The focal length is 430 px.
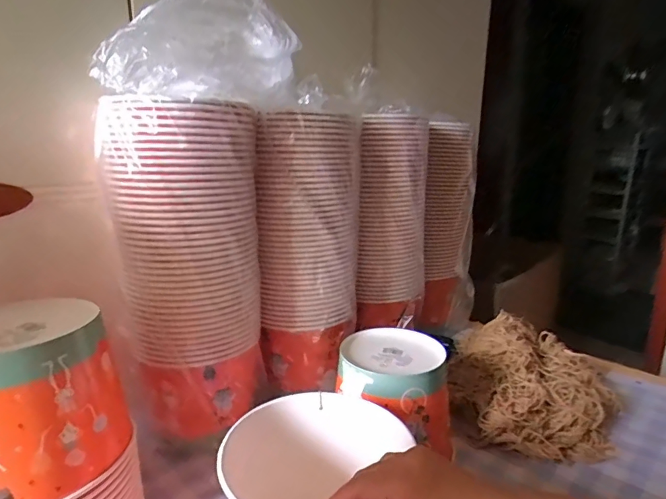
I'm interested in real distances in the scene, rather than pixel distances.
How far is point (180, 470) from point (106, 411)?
18.6cm

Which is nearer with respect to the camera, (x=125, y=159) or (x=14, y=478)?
(x=14, y=478)

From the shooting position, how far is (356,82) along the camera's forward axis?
701mm

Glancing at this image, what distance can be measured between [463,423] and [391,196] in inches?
13.67

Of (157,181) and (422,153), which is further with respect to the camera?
(422,153)

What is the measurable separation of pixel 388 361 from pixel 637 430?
0.377 m

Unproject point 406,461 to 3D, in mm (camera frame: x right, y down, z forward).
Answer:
(47, 135, 273)

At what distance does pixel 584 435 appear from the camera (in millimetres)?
554

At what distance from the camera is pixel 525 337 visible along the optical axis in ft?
2.454

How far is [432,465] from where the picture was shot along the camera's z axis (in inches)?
10.58

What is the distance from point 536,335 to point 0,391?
775 millimetres

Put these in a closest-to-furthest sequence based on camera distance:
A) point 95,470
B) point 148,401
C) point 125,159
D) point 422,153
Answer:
1. point 95,470
2. point 125,159
3. point 148,401
4. point 422,153

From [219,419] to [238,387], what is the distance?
44 millimetres

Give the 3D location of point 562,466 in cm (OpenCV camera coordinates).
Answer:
(28.2, 26.6, 52.5)

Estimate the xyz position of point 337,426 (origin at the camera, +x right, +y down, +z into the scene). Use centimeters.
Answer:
(0.5, 18.0, 43.5)

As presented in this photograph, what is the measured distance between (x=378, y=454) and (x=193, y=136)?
36.4 centimetres

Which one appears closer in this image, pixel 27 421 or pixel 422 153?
pixel 27 421

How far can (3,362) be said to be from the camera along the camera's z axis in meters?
0.322

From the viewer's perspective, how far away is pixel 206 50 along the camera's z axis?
46.0 centimetres

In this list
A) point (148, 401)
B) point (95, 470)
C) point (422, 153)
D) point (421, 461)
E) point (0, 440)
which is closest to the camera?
point (421, 461)

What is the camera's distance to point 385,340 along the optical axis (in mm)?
575

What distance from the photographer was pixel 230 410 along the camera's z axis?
0.551 meters

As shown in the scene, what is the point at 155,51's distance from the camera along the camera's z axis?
441mm
